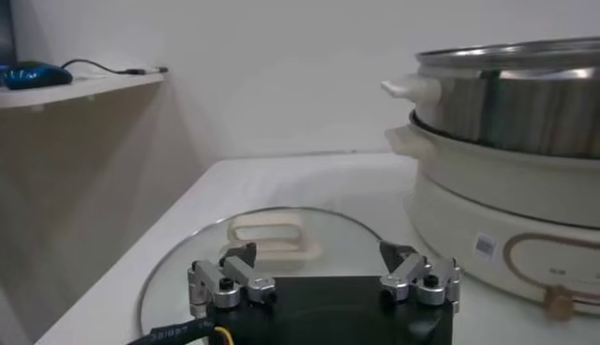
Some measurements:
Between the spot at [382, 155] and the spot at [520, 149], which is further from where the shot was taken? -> The spot at [382, 155]
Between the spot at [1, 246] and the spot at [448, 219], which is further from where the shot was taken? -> The spot at [1, 246]
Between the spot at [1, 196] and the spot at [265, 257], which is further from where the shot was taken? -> The spot at [1, 196]
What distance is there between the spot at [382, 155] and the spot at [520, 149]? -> 445 mm
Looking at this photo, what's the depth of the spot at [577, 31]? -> 574 mm
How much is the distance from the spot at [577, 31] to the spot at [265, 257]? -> 702 mm
